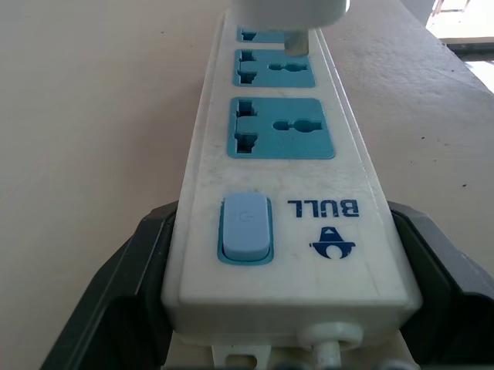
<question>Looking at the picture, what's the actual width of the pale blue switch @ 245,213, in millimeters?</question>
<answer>11 mm</answer>
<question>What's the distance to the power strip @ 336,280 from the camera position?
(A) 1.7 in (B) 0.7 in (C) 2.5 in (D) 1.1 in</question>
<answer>C</answer>
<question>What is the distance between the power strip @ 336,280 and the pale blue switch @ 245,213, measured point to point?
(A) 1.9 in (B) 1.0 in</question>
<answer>B</answer>
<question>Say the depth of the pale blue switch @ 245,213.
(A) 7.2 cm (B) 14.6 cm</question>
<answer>A</answer>
